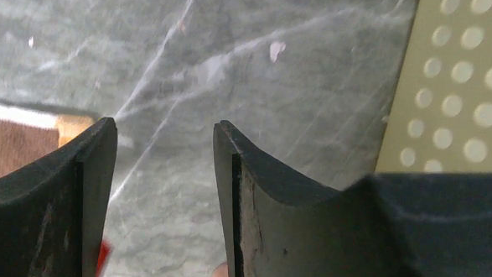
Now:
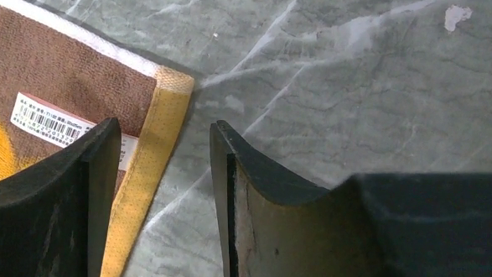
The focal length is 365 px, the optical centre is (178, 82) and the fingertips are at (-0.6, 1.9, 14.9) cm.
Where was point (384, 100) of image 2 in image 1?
[238, 116]
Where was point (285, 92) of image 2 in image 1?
[165, 124]
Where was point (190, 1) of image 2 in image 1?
[68, 56]
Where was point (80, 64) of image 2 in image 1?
out of view
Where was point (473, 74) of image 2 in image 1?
[291, 89]
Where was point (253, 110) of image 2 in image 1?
[141, 143]
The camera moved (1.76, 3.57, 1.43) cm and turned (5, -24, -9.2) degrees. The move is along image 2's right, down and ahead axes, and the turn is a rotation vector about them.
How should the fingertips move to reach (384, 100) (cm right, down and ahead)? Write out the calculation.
Match in image 1: (238, 116)
Lens distortion: small
Without the rotation = (238, 116) rotated by (-5, 24, 9.2) degrees = (409, 183)
Shift in y = 183 - 100 = 83 px
Pixels from centre = 183 - 82 = 101 px
Depth = (focal length * move down - pixels from centre * move ahead) / shift = (365 * 3.57 - 101 * 1.43) / 83 = (1303.05 - 144.43) / 83 = 1158.62 / 83 = 14.0 cm
Right of the camera = (x - centre x) * depth / focal length = (384 - 178) * 14.0 / 365 = 7.9 cm
Down from the camera = (y - centre y) * depth / focal length = (100 - 82) * 14.0 / 365 = 0.7 cm
From the fingertips = (right, down, depth) - fingertips = (7.9, 0.7, 14.0) - (-0.6, 1.9, 14.9) = (8.5, -1.2, -0.9) cm
Between the fingers? no
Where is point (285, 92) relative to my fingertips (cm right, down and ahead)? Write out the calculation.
Match in image 1: (165, 124)
Lens distortion: small
Without the rotation = (165, 124) rotated by (-5, 24, 9.2) degrees = (315, 172)
Shift in y = 172 - 92 = 80 px
Pixels from centre = 172 - 82 = 90 px
Depth = (focal length * move down - pixels from centre * move ahead) / shift = (365 * 3.57 - 90 * 1.43) / 80 = (1303.05 - 128.7) / 80 = 1174.35 / 80 = 14.7 cm
Right of the camera = (x - centre x) * depth / focal length = (285 - 178) * 14.7 / 365 = 4.3 cm
Down from the camera = (y - centre y) * depth / focal length = (92 - 82) * 14.7 / 365 = 0.4 cm
From the fingertips = (right, down, depth) - fingertips = (4.3, 0.4, 14.7) - (-0.6, 1.9, 14.9) = (4.9, -1.5, -0.2) cm
Between the fingers? maybe
